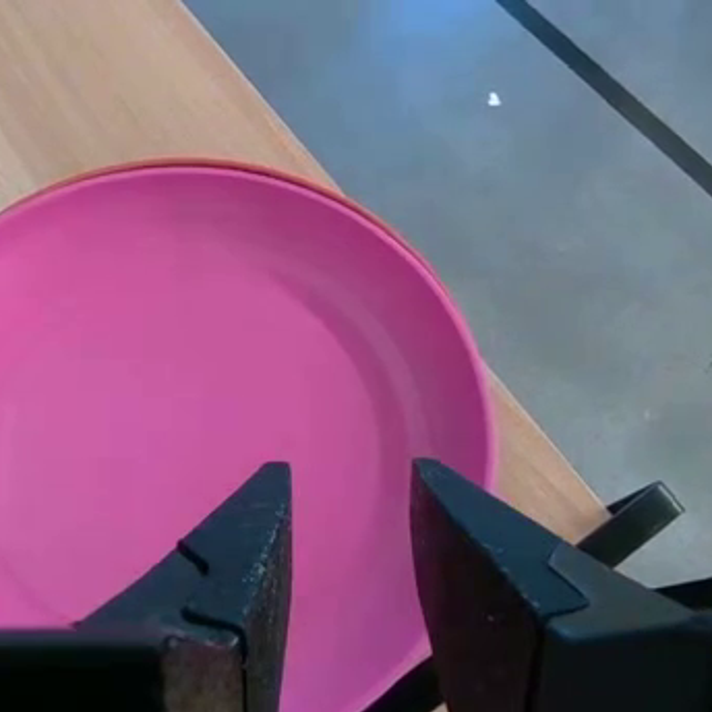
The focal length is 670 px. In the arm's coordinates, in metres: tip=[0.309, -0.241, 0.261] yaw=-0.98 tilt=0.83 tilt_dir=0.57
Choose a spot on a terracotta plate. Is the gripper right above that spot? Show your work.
Terracotta plate: pixel (232, 179)
Spot straight below the gripper: (313, 596)
Gap right in the image ≈ -0.029 m
Gap up in the image ≈ 0.142 m
Image right, in the arm's axes = (cos(yaw), sin(yaw)) = (cos(-0.98), sin(-0.98)) = (0.557, -0.830)
Image up, in the arm's axes = (-sin(yaw), cos(yaw)) = (0.830, 0.557)
Move = gap right · image right + gap up · image up = -0.029 · (0.557, -0.830) + 0.142 · (0.830, 0.557) = (0.102, 0.103) m
Target = tip + move = (0.309, -0.241) + (0.102, 0.103) = (0.411, -0.138) m
Length of the move = √(0.102² + 0.103²) = 0.145 m
Lined up (within 0.02 m)? 0.145 ≥ 0.02, so no
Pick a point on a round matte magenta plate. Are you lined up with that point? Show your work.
Round matte magenta plate: pixel (139, 404)
Spot straight below the gripper: (313, 596)
Gap right in the image ≈ -0.059 m
Gap up in the image ≈ 0.061 m
Image right, in the arm's axes = (cos(yaw), sin(yaw)) = (cos(-0.98), sin(-0.98)) = (0.557, -0.830)
Image up, in the arm's axes = (-sin(yaw), cos(yaw)) = (0.830, 0.557)
Move = gap right · image right + gap up · image up = -0.059 · (0.557, -0.830) + 0.061 · (0.830, 0.557) = (0.018, 0.083) m
Target = tip + move = (0.309, -0.241) + (0.018, 0.083) = (0.327, -0.158) m
Length of the move = √(0.018² + 0.083²) = 0.085 m
Lined up (within 0.02 m)? 0.085 ≥ 0.02, so no
